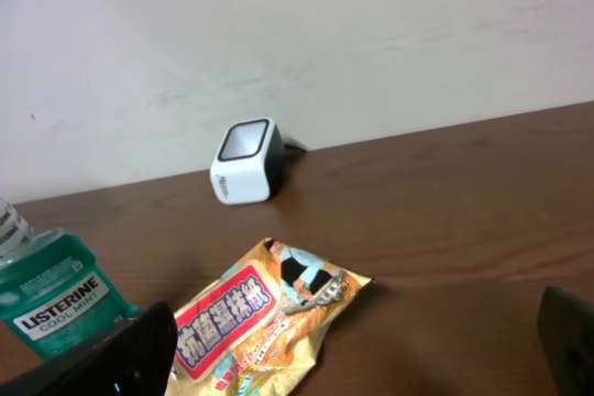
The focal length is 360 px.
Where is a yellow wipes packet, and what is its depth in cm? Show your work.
Pixel: (253, 323)
Endpoints: (201, 292), (312, 366)
Size in pixels = √((312 - 201)² + (366 - 292)²) = 133 px
True size ≈ 9.7 cm
Distance from the camera = focal length · true size / size in pixels = 360 · 9.7 / 133 = 26.3 cm
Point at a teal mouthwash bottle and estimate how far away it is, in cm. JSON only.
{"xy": [62, 303], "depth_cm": 26.6}
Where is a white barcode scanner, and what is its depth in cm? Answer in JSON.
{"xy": [248, 163], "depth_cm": 49.6}
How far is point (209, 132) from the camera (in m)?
0.64
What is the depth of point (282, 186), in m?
0.54
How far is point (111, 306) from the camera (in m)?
0.30
